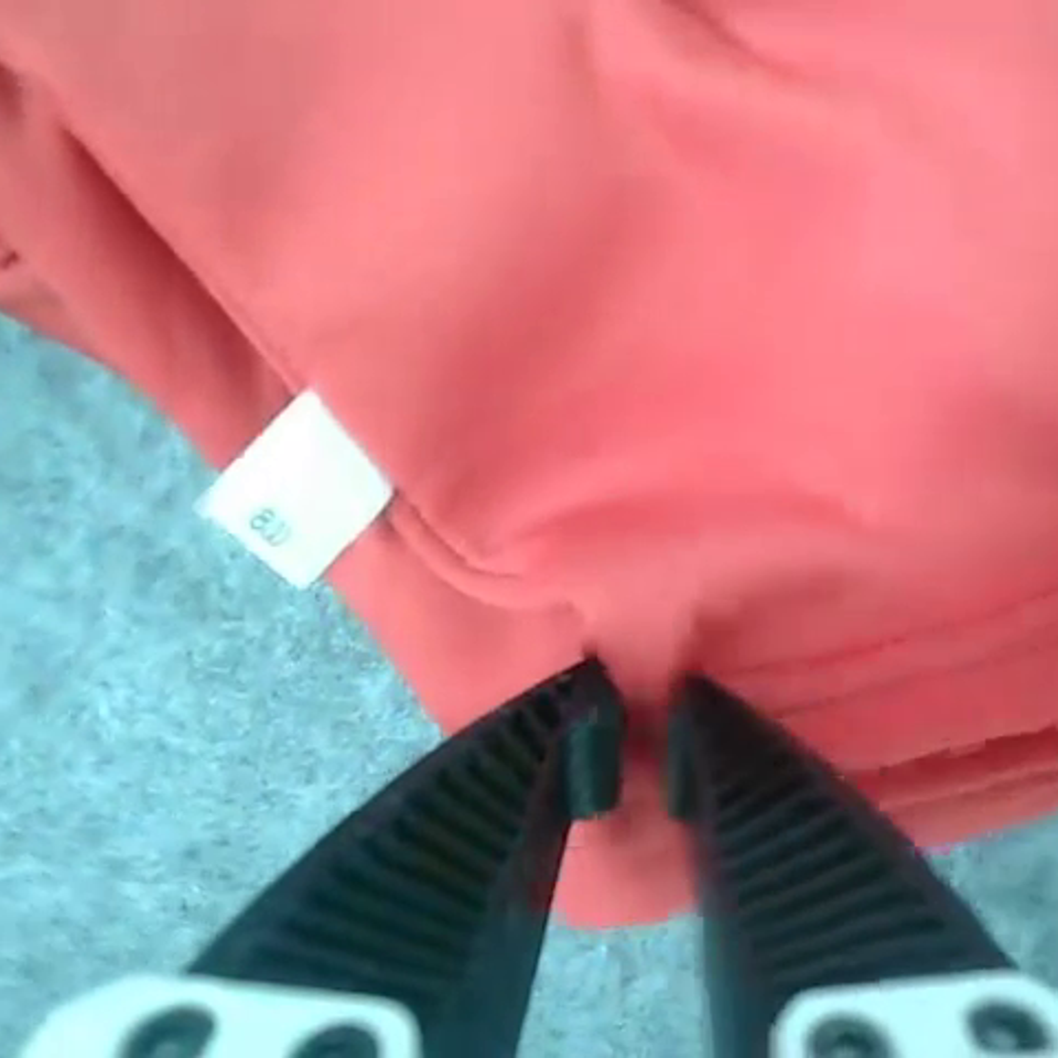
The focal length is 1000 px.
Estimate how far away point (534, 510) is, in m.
0.14
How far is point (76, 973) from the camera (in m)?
0.17
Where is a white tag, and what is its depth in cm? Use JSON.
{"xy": [303, 490], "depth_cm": 13.4}
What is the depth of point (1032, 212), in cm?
12.1
